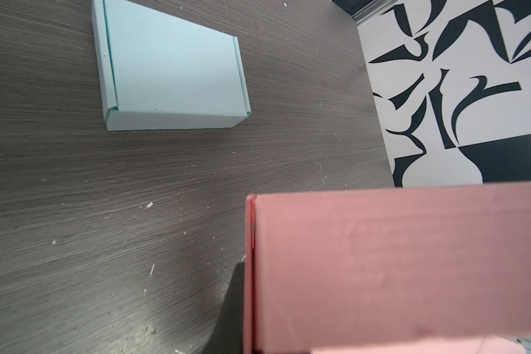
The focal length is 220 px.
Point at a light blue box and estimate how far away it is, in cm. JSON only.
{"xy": [169, 63], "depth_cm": 21.5}
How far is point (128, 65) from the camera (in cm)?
18.9
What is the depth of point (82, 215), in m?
0.18
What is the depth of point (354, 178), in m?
0.50
